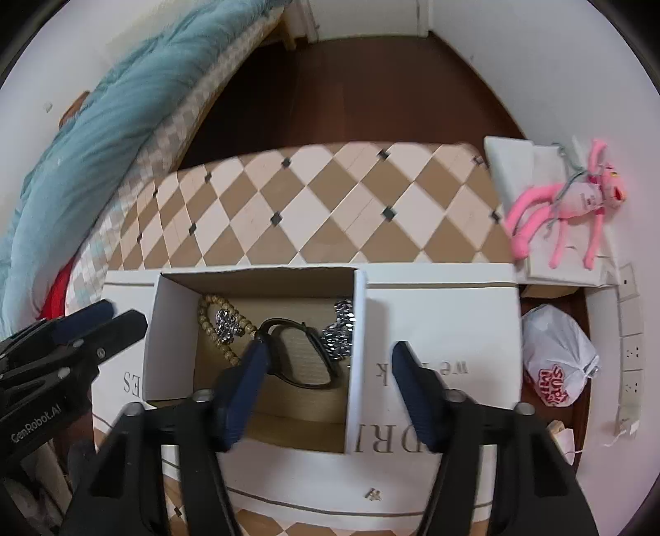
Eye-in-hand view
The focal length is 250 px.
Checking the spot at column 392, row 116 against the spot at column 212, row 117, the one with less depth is the spot at column 392, row 116.
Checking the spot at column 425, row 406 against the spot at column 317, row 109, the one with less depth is the spot at column 425, row 406.
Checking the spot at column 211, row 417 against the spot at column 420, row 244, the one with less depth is the spot at column 211, row 417.
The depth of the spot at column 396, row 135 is 855mm.
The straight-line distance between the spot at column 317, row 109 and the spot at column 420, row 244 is 1062mm.
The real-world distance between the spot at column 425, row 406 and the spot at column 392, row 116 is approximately 1128mm.
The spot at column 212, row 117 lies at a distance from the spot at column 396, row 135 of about 1042mm.
